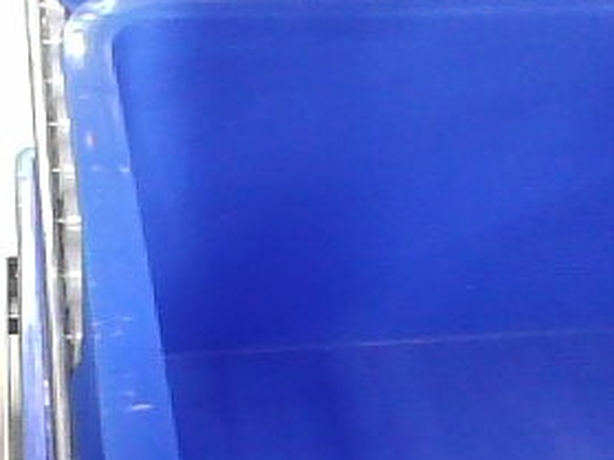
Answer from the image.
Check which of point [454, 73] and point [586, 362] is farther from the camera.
point [586, 362]
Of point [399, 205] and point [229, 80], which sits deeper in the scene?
point [399, 205]
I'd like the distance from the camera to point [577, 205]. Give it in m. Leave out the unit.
0.439
